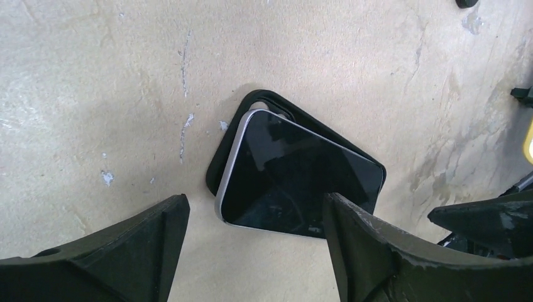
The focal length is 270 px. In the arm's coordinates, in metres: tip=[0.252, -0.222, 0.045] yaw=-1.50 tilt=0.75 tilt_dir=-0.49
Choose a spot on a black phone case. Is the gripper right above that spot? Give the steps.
Black phone case: pixel (280, 106)
Where the gripper would land: (239, 185)
Offset right in the picture: about 0.033 m
Offset up in the picture: about 0.049 m
Picture right, in the arm's axes = (cos(yaw), sin(yaw)) = (cos(-1.50), sin(-1.50)) = (0.071, -0.997)
Picture up, in the arm's axes = (-sin(yaw), cos(yaw)) = (0.997, 0.071)
Move = offset right * picture right + offset up * picture up = 0.033 * (0.071, -0.997) + 0.049 * (0.997, 0.071) = (0.051, -0.029) m
Target = tip + move = (0.252, -0.222) + (0.051, -0.029) = (0.303, -0.251) m
Length of the move = sqrt(0.051^2 + (-0.029)^2) = 0.059 m
Lined up (within 0.02 m)? 0.059 >= 0.02, so no
